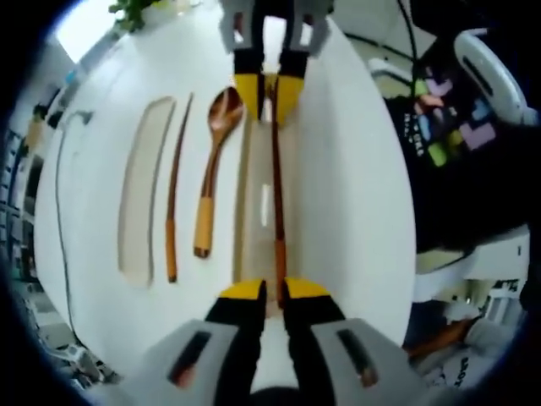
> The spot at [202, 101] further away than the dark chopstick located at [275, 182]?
Yes.
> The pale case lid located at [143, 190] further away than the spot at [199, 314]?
Yes.
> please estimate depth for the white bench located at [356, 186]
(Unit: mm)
Around 156 millimetres.
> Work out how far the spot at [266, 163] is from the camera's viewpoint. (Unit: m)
Around 0.16 metres.
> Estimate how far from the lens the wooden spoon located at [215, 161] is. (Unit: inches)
Around 6 inches.
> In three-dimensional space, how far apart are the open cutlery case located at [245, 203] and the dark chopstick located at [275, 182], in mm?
Around 32 millimetres.
